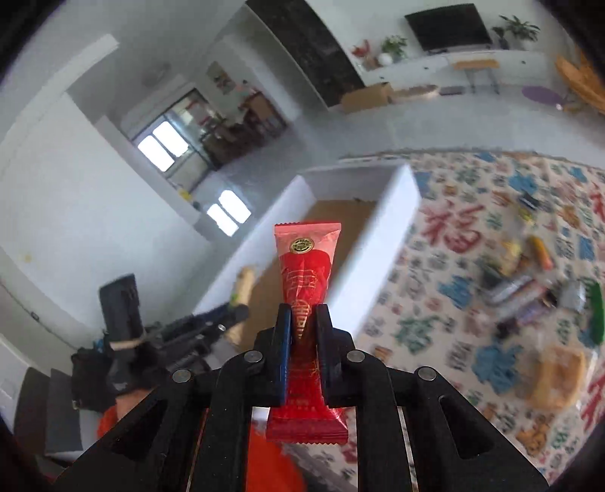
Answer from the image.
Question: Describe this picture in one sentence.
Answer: A black gripper holds a red packet in front of a white open box, with a patterned cloth covered in assorted items to the right, a second black device to the left, and a bright living space with a television behind.

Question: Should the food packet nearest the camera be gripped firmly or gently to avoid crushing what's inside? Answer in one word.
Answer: Gently

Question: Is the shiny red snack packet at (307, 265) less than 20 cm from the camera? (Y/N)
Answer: Y

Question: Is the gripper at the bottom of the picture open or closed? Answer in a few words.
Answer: Closed around an object

